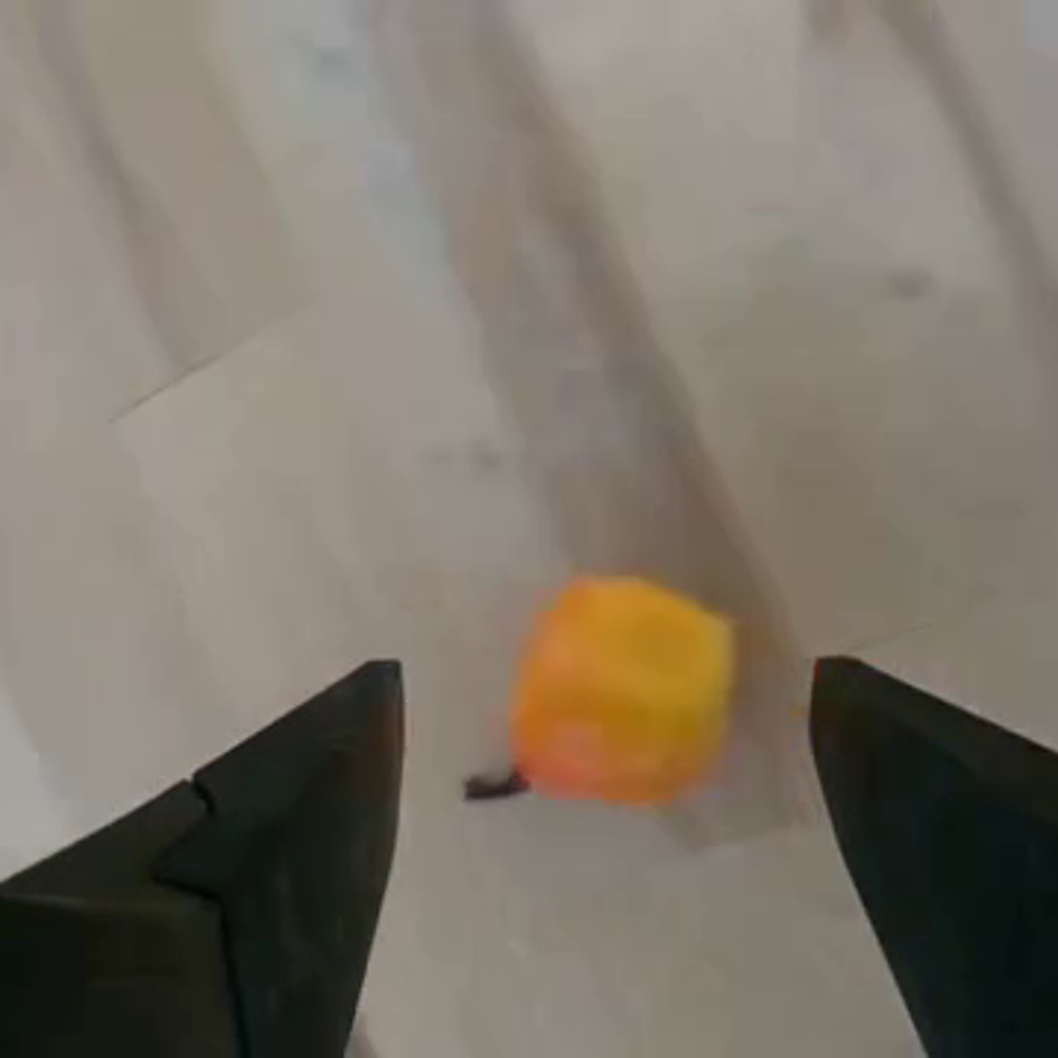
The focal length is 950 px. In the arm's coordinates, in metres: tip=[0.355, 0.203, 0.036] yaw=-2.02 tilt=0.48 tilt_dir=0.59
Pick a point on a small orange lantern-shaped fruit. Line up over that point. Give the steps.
Small orange lantern-shaped fruit: at (621, 695)
Spot straight below the gripper: (613, 695)
Error right in the picture: about 0.001 m
Error up in the picture: about 0.000 m
Picture right, in the arm's axes = (cos(yaw), sin(yaw)) = (cos(-2.02), sin(-2.02)) = (-0.434, -0.901)
Picture up, in the arm's axes = (-sin(yaw), cos(yaw)) = (0.901, -0.434)
Move = error right * picture right + error up * picture up = 0.001 * (-0.434, -0.901) + 0.000 * (0.901, -0.434) = (0.000, -0.001) m
Target = tip + move = (0.355, 0.203) + (0.000, -0.001) = (0.355, 0.202) m
Distance to move = sqrt(0.000^2 + (-0.001)^2) = 0.001 m
Lined up before the move (within 0.02 m)? 0.001 < 0.02, so yes
